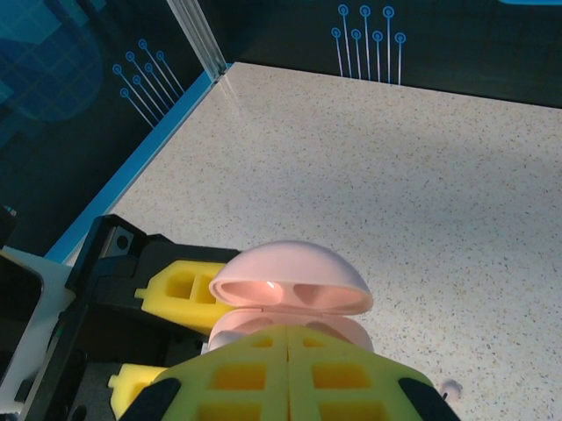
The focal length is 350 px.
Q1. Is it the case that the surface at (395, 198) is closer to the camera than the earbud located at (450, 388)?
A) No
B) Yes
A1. A

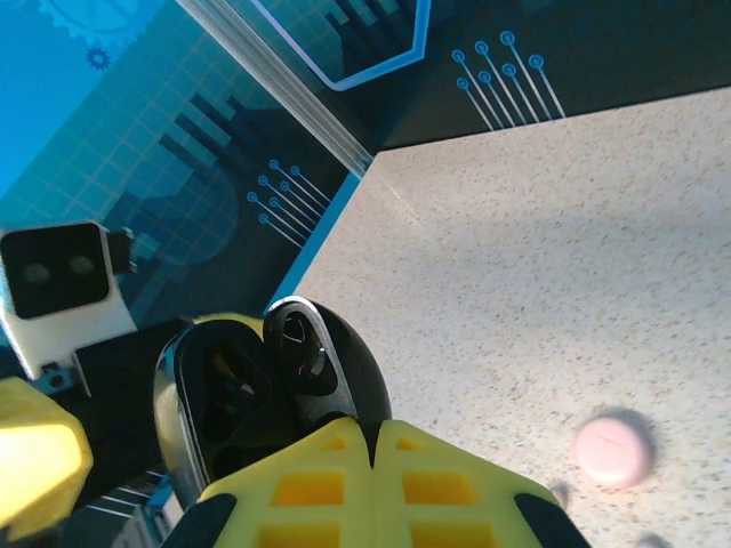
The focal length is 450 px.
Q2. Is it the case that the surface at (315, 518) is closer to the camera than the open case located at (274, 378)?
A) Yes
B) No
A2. A

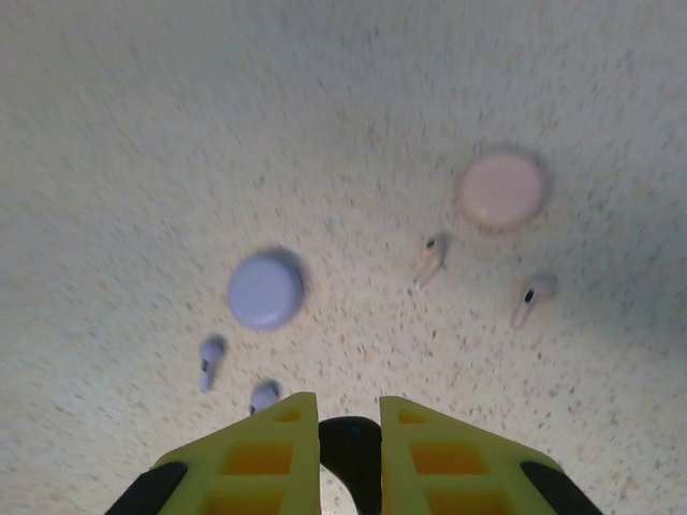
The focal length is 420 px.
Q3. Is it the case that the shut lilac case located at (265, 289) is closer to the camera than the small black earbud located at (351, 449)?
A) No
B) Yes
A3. A

